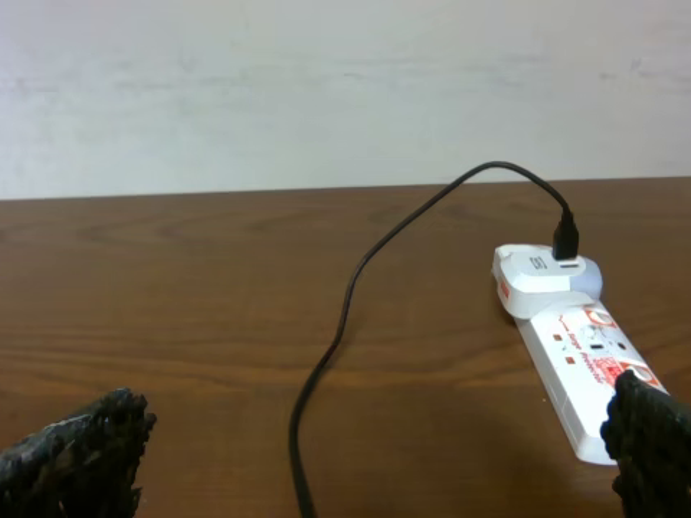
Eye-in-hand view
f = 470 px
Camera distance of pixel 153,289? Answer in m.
Approximately 0.439 metres
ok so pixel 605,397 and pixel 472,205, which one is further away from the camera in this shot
Pixel 472,205
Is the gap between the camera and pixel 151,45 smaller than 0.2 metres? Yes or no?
No
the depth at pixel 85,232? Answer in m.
Approximately 0.547 metres
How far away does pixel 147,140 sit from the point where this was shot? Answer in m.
Approximately 0.592 metres
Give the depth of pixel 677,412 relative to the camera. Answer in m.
Approximately 0.074 metres
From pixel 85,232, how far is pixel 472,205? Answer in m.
Approximately 0.452 metres
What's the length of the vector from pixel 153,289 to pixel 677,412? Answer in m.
Approximately 0.432 metres
